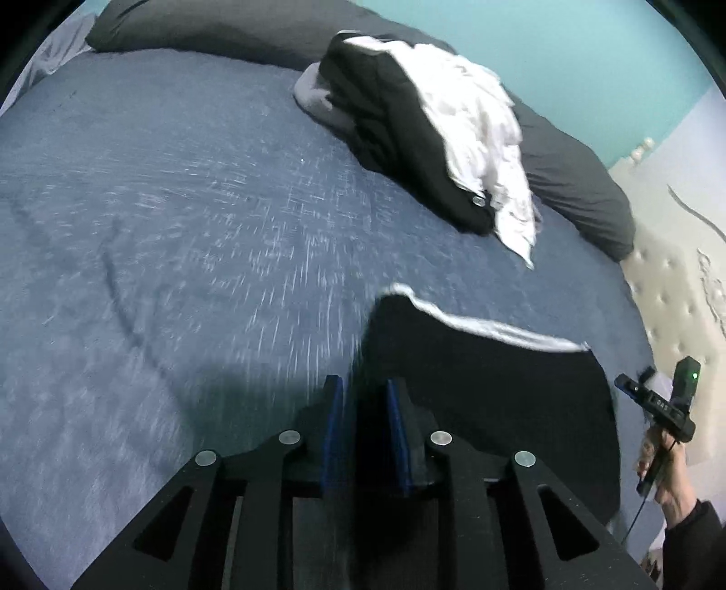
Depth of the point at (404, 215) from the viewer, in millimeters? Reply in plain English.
The distance from the camera to the point at (404, 215) is 283 millimeters.

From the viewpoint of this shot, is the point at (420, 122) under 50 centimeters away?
yes

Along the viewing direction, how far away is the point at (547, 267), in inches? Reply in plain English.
The depth of the point at (547, 267) is 17.3 inches.

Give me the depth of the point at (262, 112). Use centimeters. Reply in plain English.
The estimated depth of the point at (262, 112) from the camera is 26.8 centimeters.

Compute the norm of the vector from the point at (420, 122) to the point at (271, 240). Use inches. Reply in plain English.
The straight-line distance between the point at (420, 122) and the point at (271, 240) is 8.7 inches.

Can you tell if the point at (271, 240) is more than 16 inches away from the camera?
no

